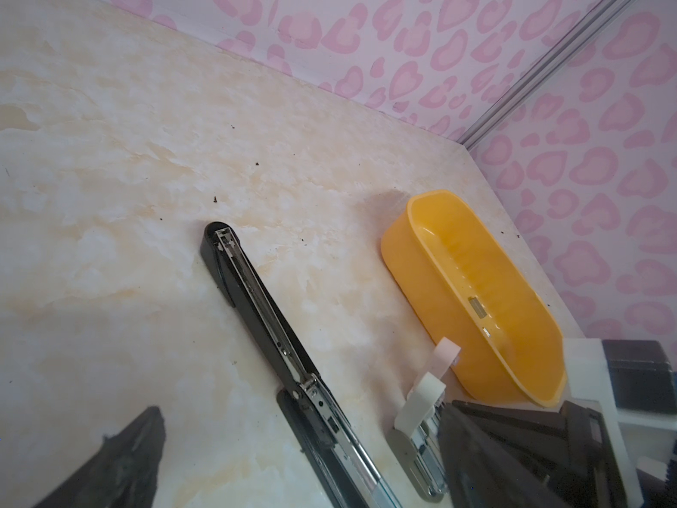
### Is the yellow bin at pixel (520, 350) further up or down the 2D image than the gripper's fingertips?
up

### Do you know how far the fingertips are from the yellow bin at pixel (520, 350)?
16.6 inches

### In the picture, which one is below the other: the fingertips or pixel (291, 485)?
pixel (291, 485)

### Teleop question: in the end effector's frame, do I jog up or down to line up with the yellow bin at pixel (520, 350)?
down

